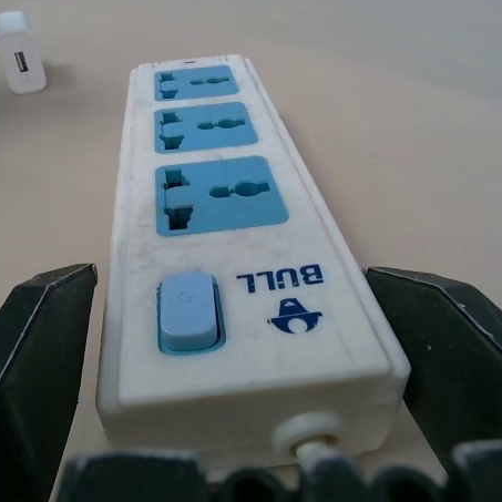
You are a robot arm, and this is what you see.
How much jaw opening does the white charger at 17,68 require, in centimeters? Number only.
1.9

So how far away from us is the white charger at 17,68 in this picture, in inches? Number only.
9.4

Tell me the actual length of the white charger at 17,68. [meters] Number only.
0.045

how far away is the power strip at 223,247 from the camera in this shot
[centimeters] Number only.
9.6

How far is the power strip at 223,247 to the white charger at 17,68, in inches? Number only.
7.9

